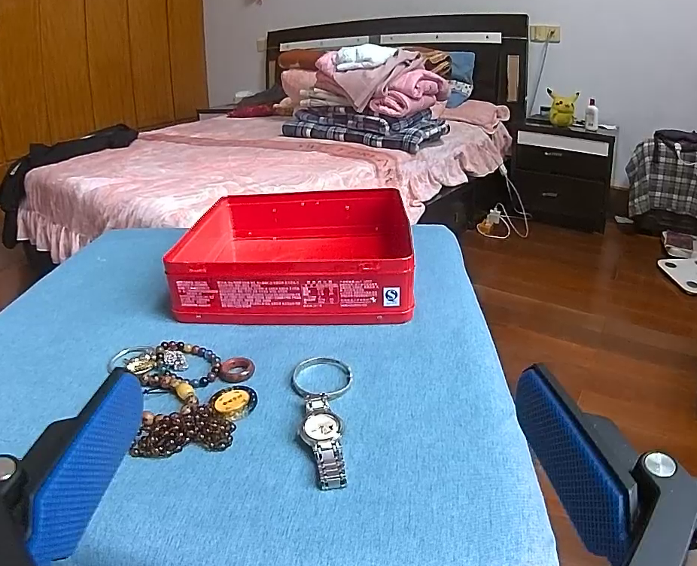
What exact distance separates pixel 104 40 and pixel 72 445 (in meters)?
3.751

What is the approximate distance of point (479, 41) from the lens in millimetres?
2219

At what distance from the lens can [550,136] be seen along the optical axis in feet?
6.243

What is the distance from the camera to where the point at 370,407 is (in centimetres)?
33.9

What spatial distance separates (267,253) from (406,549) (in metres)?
0.445

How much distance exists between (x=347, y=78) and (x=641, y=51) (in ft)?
5.154

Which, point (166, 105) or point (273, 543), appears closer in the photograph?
point (273, 543)

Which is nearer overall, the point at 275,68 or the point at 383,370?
the point at 383,370

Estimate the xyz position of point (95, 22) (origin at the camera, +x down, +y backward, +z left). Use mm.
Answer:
(-1911, -2679, 1901)

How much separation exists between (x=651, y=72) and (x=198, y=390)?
8.055 ft

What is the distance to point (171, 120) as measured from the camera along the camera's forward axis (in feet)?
11.622

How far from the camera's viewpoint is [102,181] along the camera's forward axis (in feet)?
4.010

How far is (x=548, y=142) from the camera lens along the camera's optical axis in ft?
6.295

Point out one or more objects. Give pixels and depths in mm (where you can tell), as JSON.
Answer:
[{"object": "bangle", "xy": [323, 375]}, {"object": "counter", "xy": [406, 537], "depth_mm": 234}, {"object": "red tin", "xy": [290, 278], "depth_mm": 421}]

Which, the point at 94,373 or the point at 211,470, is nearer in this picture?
the point at 211,470

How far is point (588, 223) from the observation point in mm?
1950

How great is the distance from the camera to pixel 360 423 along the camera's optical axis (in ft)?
1.064

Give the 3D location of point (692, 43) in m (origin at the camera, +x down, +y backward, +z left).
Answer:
(-1.115, -1.576, -1.724)
